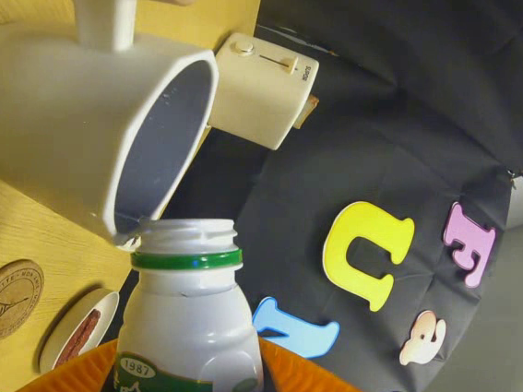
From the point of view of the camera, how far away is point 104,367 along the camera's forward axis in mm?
90

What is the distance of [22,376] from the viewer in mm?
227

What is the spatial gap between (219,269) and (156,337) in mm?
32

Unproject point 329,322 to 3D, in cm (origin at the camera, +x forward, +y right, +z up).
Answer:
(71.5, 19.5, -36.6)

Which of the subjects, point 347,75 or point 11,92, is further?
point 347,75

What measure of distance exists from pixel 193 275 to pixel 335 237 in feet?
2.333

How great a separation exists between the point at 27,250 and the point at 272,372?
0.674 ft

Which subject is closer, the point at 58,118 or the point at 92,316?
the point at 58,118

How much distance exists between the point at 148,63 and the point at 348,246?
30.20 inches

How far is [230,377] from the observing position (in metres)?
0.081

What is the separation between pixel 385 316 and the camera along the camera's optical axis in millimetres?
743

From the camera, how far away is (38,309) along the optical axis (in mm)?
228

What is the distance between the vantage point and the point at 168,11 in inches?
8.34

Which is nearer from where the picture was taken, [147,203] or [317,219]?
[147,203]

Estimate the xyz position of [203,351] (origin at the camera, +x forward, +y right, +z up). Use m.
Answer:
(0.080, -0.016, -0.054)

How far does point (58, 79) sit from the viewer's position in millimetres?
61

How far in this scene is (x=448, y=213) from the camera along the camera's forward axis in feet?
2.760
